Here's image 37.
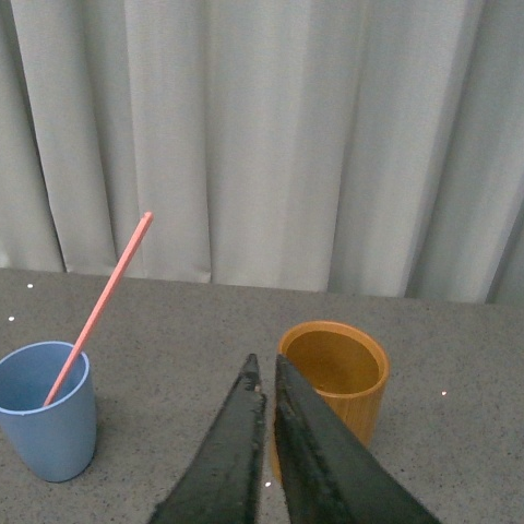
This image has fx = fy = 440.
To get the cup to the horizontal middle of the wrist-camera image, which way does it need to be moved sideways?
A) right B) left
A
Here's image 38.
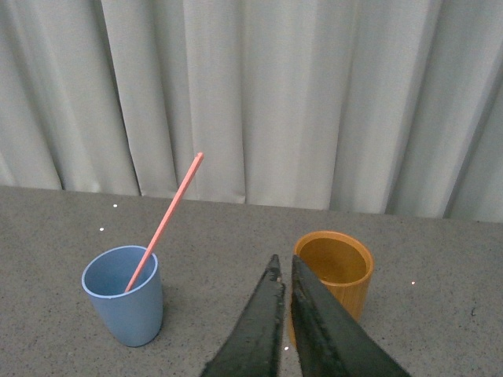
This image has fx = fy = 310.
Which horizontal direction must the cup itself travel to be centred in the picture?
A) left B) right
B
